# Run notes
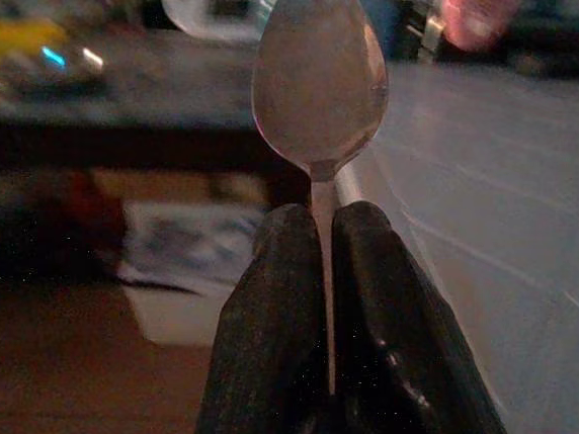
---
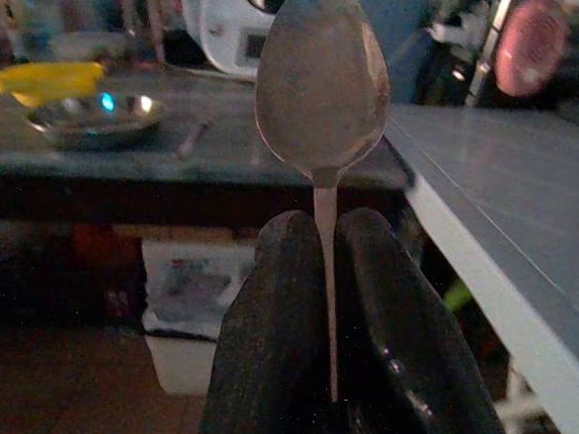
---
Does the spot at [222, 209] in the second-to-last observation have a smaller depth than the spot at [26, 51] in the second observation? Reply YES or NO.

NO

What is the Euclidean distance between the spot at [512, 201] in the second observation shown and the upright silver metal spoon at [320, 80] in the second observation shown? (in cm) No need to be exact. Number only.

34

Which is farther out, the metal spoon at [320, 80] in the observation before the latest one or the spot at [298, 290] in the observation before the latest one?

metal spoon at [320, 80] in the observation before the latest one

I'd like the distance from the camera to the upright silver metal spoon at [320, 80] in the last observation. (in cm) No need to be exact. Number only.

12

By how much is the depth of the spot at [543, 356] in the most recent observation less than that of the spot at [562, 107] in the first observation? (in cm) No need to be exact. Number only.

25

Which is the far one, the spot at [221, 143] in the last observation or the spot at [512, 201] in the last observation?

spot at [221, 143] in the last observation

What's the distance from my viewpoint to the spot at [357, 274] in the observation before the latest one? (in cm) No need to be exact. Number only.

7

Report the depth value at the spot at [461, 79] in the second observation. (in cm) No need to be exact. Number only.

73

